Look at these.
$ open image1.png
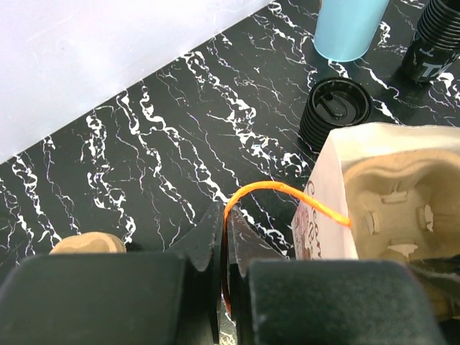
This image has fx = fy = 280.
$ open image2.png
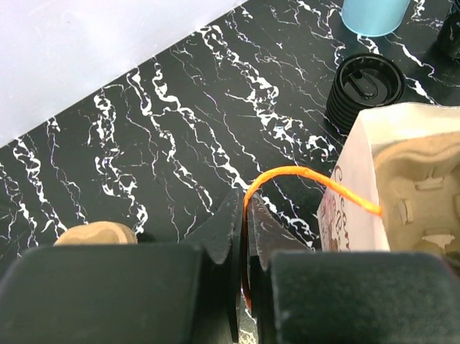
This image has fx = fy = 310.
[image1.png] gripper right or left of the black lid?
left
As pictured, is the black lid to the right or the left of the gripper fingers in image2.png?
right
